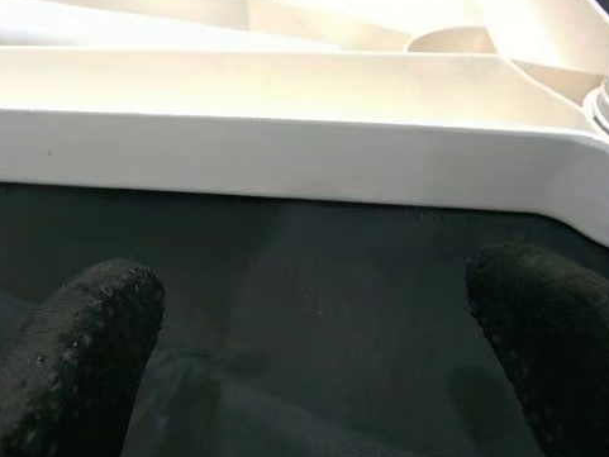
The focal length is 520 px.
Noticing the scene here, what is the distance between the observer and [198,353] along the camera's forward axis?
0.13 m

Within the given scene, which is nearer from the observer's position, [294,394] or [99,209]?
[294,394]

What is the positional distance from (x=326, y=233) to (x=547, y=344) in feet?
0.29

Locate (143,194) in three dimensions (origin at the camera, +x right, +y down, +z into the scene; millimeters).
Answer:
(-55, -12, 176)

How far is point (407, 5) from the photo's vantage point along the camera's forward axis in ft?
0.89

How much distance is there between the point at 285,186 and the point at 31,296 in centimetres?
8.4

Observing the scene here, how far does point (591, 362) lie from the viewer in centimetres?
6.9

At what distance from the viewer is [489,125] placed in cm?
14.2

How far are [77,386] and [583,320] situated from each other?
68 mm

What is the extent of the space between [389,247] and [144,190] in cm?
8.6

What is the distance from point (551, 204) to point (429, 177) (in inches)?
1.47

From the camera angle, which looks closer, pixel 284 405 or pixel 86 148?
pixel 284 405

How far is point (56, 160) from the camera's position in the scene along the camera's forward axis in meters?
0.17

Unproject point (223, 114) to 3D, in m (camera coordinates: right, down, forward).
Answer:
(-0.024, -0.034, 0.152)

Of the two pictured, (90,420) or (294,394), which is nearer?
(90,420)

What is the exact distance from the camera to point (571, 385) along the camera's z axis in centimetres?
7.3

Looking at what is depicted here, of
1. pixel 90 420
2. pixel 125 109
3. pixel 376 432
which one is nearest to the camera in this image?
pixel 90 420

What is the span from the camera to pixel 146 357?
0.305 ft

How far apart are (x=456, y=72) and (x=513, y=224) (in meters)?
0.05

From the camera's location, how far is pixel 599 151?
0.451ft

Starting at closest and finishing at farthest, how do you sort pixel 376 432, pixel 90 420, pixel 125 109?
pixel 90 420, pixel 376 432, pixel 125 109

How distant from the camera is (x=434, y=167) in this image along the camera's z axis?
156 millimetres

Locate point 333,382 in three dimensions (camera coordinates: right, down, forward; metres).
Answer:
(0.007, 0.037, 0.125)
